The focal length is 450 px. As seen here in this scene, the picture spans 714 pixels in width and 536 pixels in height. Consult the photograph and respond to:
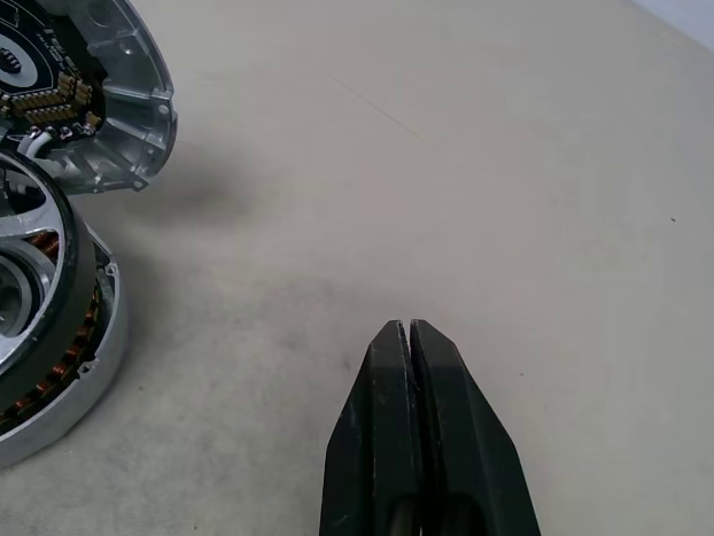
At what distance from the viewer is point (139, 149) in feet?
0.497

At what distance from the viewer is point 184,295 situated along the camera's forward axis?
17.7 cm

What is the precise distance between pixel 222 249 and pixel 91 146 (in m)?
0.063

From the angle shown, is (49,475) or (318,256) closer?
(49,475)

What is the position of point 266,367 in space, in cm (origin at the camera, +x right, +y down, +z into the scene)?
(-3.4, 3.8, 17.1)

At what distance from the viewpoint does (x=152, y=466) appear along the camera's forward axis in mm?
143

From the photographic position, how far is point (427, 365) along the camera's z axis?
77mm

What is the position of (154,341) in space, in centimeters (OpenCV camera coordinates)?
(-7.4, 2.7, 16.4)

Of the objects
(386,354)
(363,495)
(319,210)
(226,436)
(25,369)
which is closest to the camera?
(363,495)

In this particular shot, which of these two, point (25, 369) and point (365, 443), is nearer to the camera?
point (365, 443)

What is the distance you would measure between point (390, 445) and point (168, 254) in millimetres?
148

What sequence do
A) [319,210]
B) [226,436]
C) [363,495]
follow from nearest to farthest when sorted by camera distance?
[363,495] < [226,436] < [319,210]

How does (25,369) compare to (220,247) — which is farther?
(220,247)

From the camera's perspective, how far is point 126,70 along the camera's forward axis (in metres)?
0.137

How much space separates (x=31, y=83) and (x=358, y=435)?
144 millimetres

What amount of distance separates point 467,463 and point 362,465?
0.58 inches

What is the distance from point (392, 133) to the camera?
270mm

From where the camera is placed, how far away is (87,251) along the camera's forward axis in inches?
5.19

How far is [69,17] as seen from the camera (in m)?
0.126

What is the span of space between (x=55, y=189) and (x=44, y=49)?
0.041 m

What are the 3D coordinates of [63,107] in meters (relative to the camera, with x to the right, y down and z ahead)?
(-0.093, -0.051, 0.141)

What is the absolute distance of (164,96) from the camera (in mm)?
143

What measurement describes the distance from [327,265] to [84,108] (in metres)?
0.108
